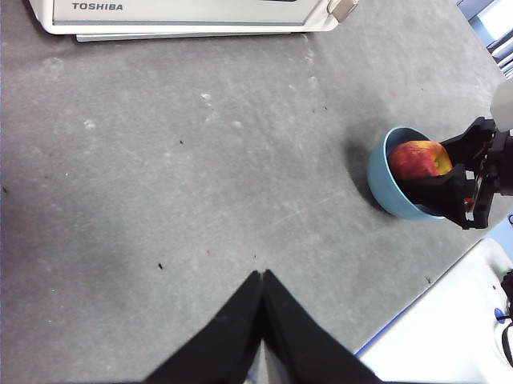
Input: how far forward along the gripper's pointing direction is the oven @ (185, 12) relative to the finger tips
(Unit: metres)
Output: 0.295 m
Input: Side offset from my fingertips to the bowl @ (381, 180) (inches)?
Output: right 5.2 in
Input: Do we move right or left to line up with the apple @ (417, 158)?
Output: right
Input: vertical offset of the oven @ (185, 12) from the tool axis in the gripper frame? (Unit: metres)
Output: up 0.112 m
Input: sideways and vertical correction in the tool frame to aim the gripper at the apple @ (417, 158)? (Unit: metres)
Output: right 0.172 m / down 0.037 m
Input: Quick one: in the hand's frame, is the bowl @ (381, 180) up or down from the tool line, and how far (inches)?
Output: down 2.4 in
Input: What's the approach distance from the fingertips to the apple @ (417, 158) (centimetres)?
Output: 29.1 cm
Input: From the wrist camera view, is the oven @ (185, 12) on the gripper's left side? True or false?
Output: true
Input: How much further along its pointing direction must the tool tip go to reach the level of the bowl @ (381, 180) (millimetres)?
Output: 287 mm
